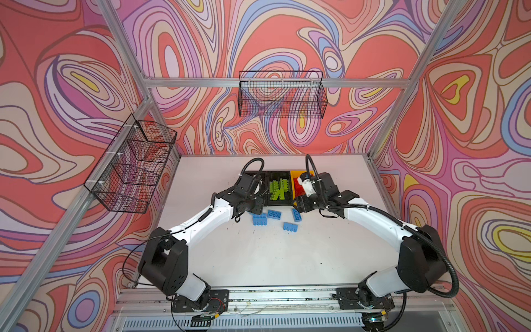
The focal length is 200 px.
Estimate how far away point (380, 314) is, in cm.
72.3
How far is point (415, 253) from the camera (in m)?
0.428
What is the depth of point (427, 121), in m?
0.849
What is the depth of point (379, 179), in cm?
119.1
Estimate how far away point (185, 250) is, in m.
0.434
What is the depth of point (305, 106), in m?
1.055
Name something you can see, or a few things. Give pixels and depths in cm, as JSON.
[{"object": "blue lego brick diagonal", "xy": [288, 226], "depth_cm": 92.0}]
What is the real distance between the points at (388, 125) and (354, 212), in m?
0.773
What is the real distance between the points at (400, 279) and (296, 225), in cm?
48.6
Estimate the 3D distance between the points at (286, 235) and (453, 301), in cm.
65.0
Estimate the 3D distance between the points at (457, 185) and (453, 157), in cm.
10.0
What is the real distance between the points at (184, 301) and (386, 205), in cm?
100.9
